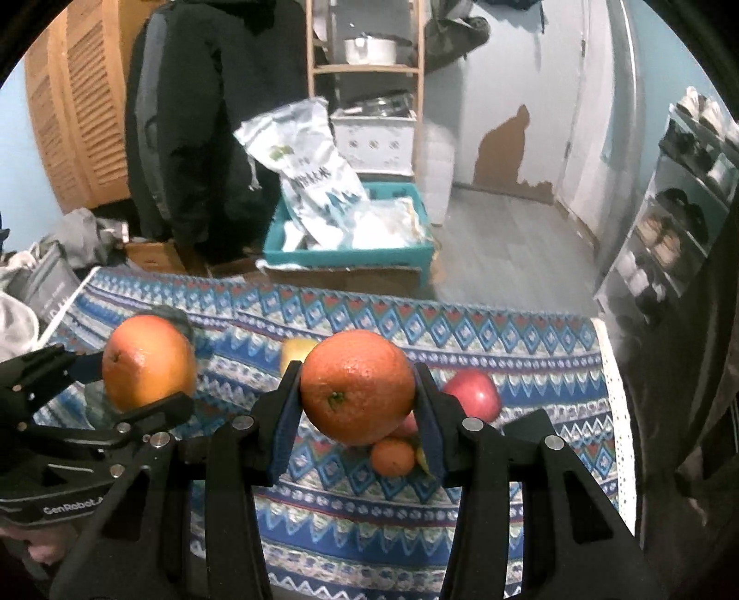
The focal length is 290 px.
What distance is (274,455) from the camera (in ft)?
0.222

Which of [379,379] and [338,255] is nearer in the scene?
[379,379]

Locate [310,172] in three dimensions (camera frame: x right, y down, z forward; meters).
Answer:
(-0.105, -0.280, 0.586)

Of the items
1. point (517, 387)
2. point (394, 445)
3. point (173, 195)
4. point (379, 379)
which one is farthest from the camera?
point (173, 195)

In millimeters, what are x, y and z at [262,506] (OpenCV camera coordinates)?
(-102, 225, 236)

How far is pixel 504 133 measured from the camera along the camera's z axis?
1.221 m

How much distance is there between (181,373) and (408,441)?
0.765ft

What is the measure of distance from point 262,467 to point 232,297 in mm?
424

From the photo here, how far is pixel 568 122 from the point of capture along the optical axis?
3.427 ft

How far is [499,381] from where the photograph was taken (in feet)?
1.119

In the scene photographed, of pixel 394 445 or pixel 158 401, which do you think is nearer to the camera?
pixel 158 401

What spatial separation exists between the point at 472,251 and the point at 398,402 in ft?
3.722

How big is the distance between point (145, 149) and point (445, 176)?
1.050 meters

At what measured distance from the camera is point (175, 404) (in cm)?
11.8

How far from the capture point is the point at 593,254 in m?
1.102

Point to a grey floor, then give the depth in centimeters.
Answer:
(503, 249), 111.6 centimeters

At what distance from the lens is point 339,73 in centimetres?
77.2

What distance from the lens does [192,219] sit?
24.02 inches
